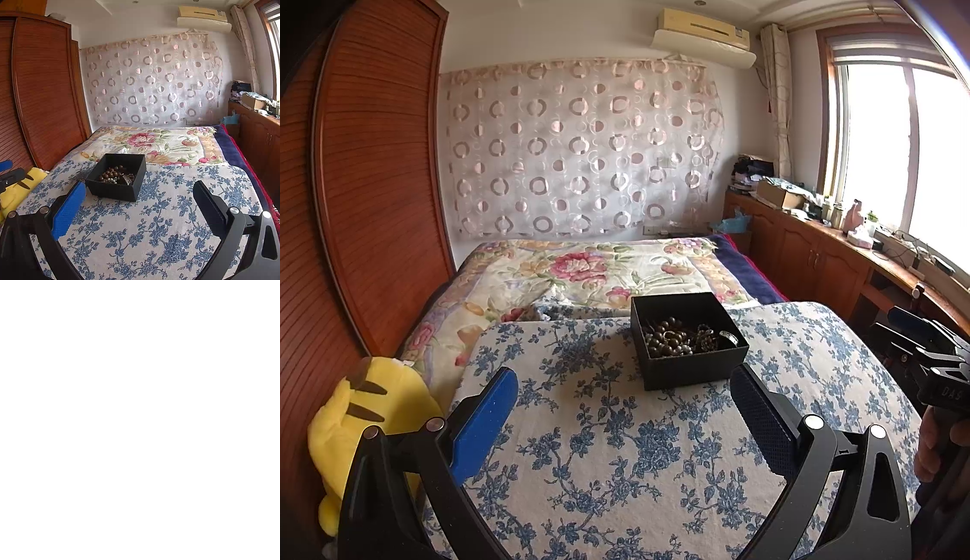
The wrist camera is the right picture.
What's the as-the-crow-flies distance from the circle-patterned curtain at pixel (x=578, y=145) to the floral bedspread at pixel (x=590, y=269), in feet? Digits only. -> 3.9
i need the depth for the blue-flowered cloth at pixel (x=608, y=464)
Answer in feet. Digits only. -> 0.7
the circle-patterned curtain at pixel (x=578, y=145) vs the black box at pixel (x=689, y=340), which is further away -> circle-patterned curtain
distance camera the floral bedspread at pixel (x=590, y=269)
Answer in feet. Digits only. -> 4.0
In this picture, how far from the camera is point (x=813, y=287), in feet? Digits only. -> 4.3
